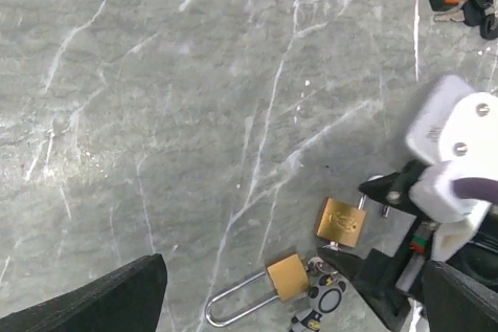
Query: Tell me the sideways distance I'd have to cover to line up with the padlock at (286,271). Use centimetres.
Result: Left by 1.4 cm
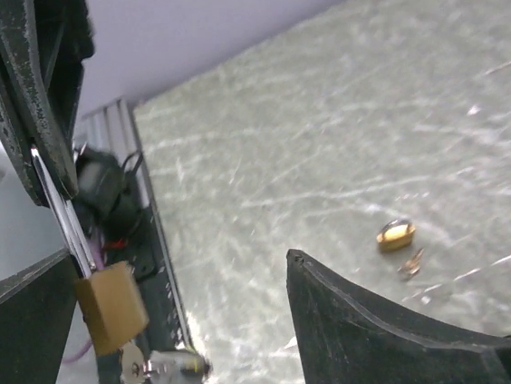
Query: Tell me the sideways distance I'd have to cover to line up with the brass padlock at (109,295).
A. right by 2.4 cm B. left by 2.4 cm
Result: B
